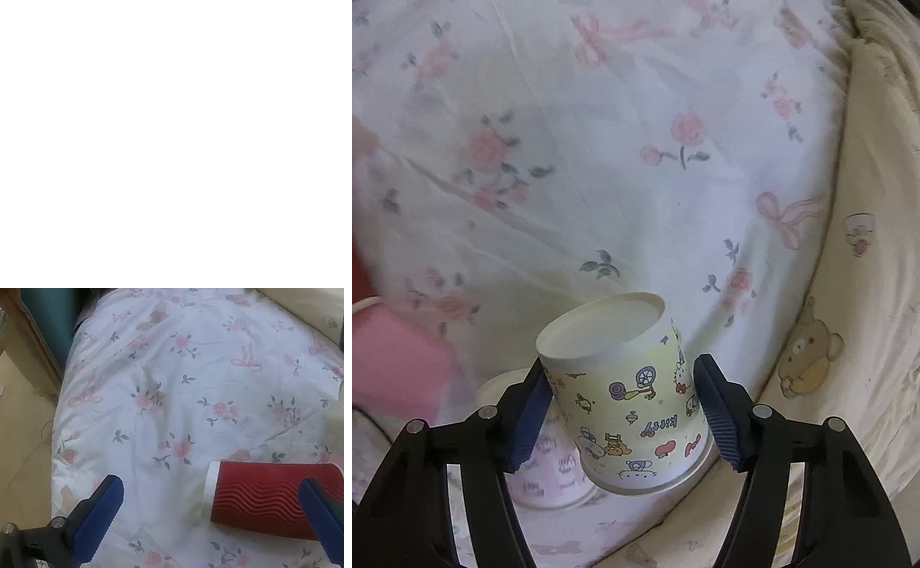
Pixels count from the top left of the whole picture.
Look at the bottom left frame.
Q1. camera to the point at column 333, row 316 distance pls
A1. 26.9 centimetres

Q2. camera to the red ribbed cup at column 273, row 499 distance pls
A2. 14.9 centimetres

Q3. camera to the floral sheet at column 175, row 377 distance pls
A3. 28.8 centimetres

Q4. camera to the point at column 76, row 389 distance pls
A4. 27.4 centimetres

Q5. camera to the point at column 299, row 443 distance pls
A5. 23.8 centimetres

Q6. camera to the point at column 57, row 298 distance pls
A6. 26.1 centimetres

